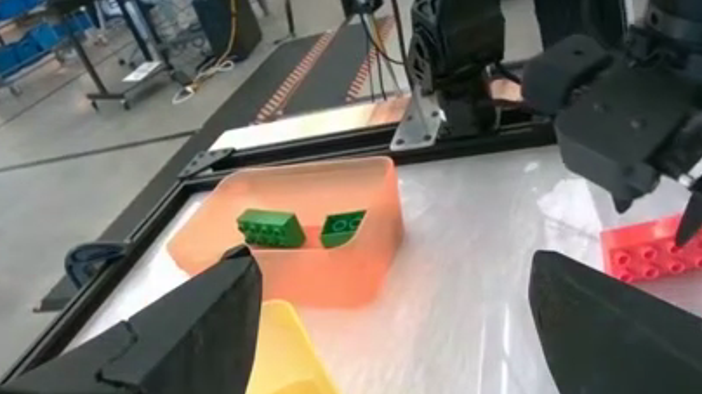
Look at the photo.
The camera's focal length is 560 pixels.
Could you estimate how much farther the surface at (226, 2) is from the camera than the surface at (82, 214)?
approx. 50.2 inches
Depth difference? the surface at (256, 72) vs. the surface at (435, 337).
approx. 135.2 inches
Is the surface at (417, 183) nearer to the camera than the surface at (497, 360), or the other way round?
the surface at (497, 360)
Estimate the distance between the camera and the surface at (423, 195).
approx. 21.3 inches
